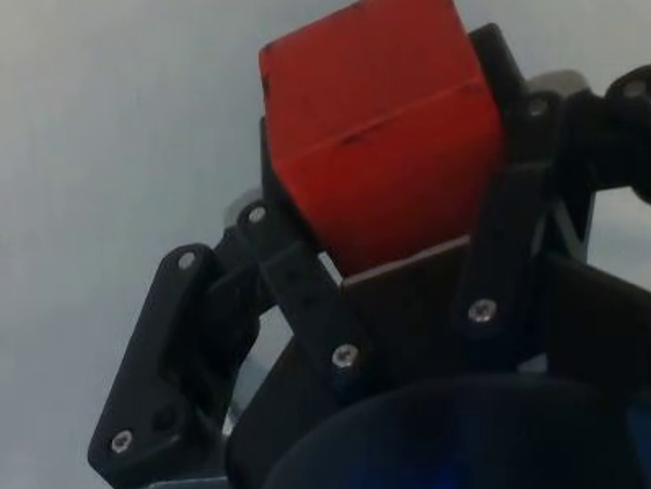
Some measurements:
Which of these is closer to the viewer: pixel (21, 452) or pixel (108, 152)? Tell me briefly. Pixel (108, 152) is closest.
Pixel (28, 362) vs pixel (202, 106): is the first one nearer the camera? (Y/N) N
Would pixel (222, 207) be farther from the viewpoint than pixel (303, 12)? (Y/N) Y
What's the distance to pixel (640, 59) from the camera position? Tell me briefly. Roughly 43.3 centimeters.
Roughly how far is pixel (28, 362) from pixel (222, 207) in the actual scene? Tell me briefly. Just about 16.5 centimeters.
